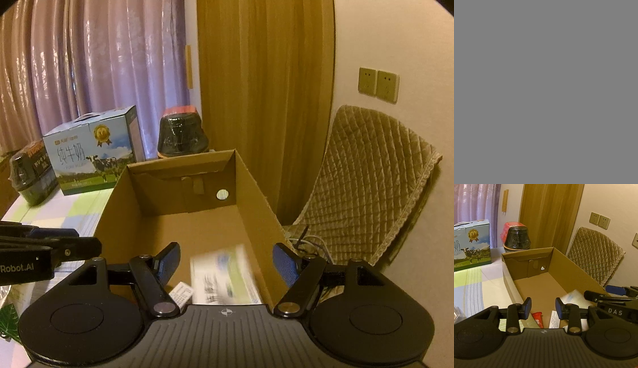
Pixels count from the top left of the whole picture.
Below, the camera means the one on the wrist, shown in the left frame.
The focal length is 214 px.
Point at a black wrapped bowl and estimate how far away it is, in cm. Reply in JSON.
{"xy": [181, 136], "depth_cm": 45.9}
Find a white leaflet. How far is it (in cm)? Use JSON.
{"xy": [181, 294], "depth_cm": 25.0}
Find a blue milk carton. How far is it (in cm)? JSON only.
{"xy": [93, 153], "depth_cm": 47.4}
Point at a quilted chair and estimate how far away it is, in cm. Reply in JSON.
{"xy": [363, 184], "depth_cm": 54.2}
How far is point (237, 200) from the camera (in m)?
0.44
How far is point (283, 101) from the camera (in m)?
0.67
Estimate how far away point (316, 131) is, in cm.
76.5
